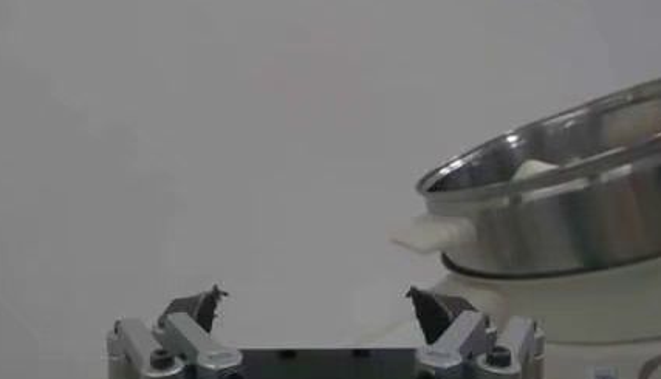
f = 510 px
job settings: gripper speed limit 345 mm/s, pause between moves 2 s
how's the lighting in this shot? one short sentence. it's dim and flat, with a dull grey look overall.
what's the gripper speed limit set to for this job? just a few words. 345 mm/s
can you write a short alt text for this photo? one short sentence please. an open robot gripper in front of a tilted-looking metal pot on a pale base, against a plain grey background.
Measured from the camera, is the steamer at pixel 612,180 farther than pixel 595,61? No.
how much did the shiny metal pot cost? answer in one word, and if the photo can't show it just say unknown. unknown
